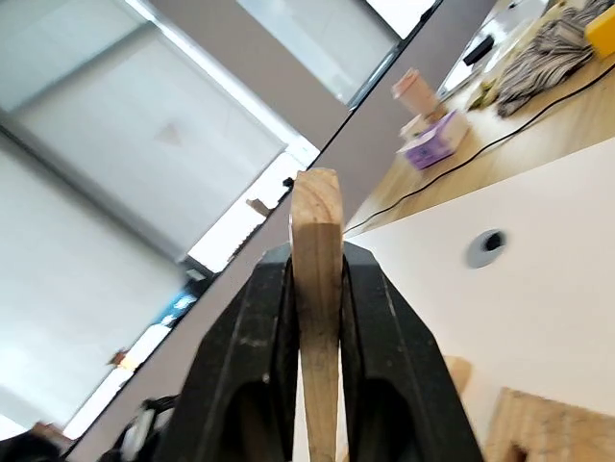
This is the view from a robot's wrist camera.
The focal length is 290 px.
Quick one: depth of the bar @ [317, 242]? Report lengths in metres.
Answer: approx. 0.073 m
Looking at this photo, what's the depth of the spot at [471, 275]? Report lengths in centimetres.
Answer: approx. 36.0 cm
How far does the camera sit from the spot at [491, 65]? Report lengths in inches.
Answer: approx. 32.9 in
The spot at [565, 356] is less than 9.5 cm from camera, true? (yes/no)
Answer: no
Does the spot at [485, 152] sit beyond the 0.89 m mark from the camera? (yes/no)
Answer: no
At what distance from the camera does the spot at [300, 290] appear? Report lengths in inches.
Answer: approx. 3.1 in
